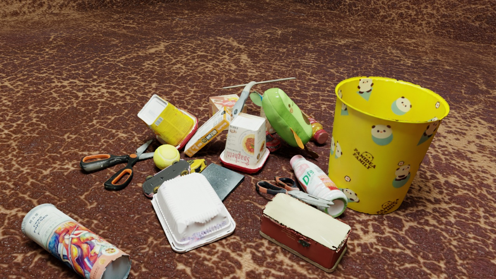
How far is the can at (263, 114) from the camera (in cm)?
108.0
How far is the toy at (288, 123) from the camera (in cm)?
95.2
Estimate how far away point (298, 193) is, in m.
0.79
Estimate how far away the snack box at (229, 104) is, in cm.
111.6
